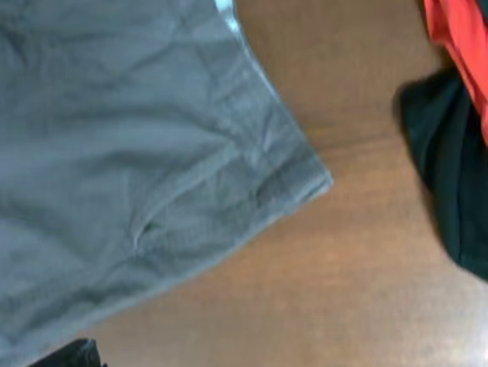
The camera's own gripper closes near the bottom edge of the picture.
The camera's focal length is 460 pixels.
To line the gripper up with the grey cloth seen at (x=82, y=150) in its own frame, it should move 0.203 m to the left and 0.065 m down.
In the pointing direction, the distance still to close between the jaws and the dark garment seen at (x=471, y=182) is 0.259 m.
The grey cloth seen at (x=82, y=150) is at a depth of 0.422 m.
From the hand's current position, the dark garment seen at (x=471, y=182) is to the right.
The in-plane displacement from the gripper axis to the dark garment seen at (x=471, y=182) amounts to 0.132 m to the right and 0.066 m down.
